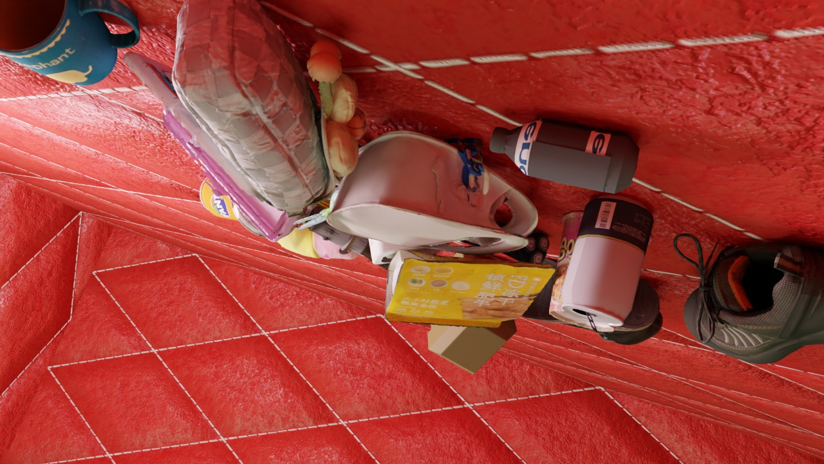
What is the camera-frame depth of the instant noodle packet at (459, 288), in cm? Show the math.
Opposite edges: (387, 280), (539, 293)
Physical span across the view ≈ 18.3 cm
Span in the image = sqrt((539 - 387)^2 + (293 - 280)^2) = 153 px
Focal length ≈ 590 px
Depth = focal length * physical span / span in the image = 590 * 18.3 / 153 = 70.6 cm
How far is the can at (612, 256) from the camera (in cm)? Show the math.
Opposite edges: (636, 202), (598, 331)
Physical span across the view ≈ 12.8 cm
Span in the image = sqrt((636 - 598)^2 + (331 - 202)^2) = 134 px
Depth = focal length * physical span / span in the image = 590 * 12.8 / 134 = 56.4 cm
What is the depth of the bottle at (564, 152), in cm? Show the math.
Opposite edges: (490, 139), (636, 167)
Physical span across the view ≈ 11.5 cm
Span in the image = sqrt((636 - 490)^2 + (167 - 139)^2) = 149 px
Depth = focal length * physical span / span in the image = 590 * 11.5 / 149 = 45.5 cm
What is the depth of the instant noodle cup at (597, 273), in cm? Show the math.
Opposite edges: (603, 197), (603, 334)
Physical span across the view ≈ 14.8 cm
Span in the image = 334 - 197 = 137 px
Depth = focal length * physical span / span in the image = 590 * 14.8 / 137 = 63.7 cm
